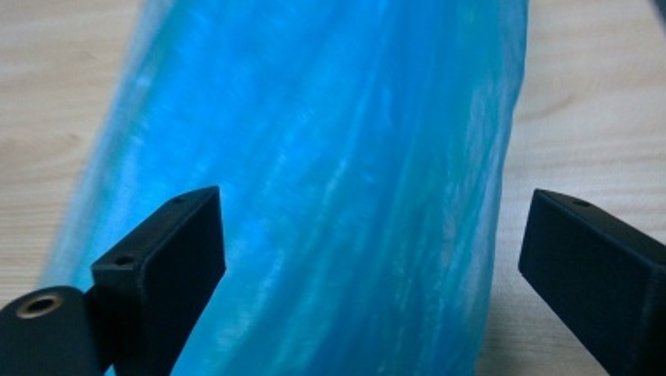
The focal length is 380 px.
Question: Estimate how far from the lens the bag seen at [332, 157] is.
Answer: The depth is 15.3 centimetres.

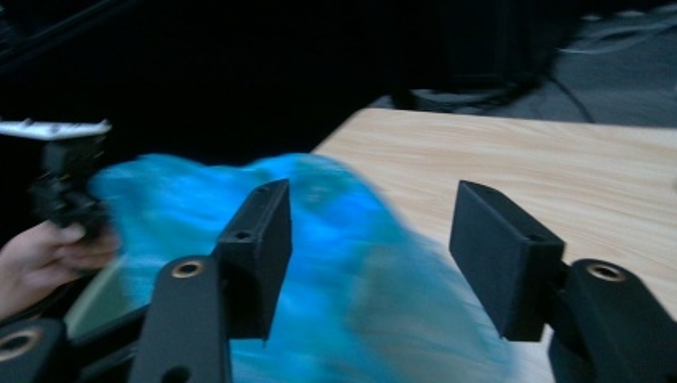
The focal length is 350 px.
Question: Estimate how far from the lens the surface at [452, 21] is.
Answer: The depth is 143.9 centimetres.

